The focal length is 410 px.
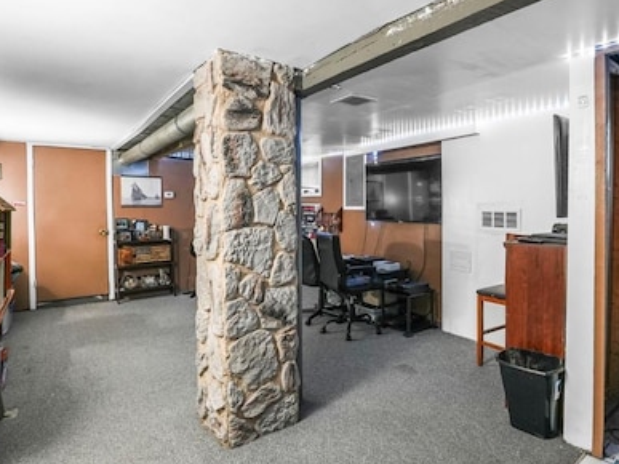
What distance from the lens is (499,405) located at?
2565 millimetres

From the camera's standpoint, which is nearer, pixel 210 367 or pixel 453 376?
pixel 210 367

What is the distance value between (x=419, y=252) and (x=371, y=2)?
3317 millimetres

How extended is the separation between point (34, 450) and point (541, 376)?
106 inches

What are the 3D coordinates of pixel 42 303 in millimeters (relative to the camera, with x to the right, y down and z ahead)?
(-3275, 848, 5745)

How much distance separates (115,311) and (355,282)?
3101 millimetres

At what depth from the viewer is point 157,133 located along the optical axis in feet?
13.4

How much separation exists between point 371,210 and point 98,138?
3357 mm

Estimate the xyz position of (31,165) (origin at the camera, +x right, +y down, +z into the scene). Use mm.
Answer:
(-3383, -862, 5540)

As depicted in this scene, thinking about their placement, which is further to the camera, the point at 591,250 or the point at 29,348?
the point at 29,348

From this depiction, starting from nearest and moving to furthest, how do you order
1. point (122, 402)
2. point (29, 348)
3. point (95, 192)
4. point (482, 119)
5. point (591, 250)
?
point (591, 250) < point (122, 402) < point (482, 119) < point (29, 348) < point (95, 192)

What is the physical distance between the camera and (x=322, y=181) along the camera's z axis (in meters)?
6.08

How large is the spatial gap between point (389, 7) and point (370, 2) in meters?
0.09

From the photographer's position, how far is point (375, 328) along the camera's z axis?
4324mm

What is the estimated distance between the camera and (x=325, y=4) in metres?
1.57

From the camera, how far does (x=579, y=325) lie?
6.54 ft

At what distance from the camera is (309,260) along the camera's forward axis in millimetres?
4594

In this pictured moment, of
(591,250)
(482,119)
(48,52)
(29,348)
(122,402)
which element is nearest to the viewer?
(591,250)

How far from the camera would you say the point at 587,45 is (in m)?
1.77

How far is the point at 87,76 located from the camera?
2.67 meters

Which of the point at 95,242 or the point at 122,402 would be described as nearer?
the point at 122,402

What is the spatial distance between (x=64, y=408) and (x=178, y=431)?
2.91 ft

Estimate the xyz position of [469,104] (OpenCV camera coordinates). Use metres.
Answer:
(1.28, -1.01, 3.02)
